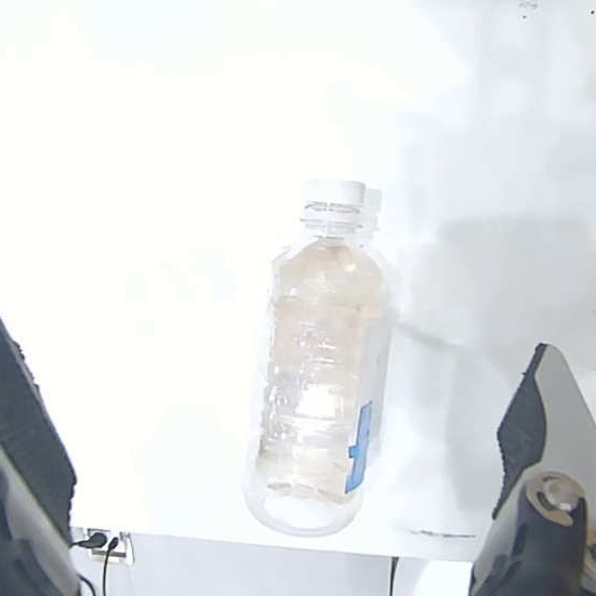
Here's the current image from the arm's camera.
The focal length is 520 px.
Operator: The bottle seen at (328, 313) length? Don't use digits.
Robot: one hundred eighty-one millimetres
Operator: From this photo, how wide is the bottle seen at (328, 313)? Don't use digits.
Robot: sixty-six millimetres
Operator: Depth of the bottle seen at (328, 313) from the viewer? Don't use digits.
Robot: two hundred sixty-five millimetres
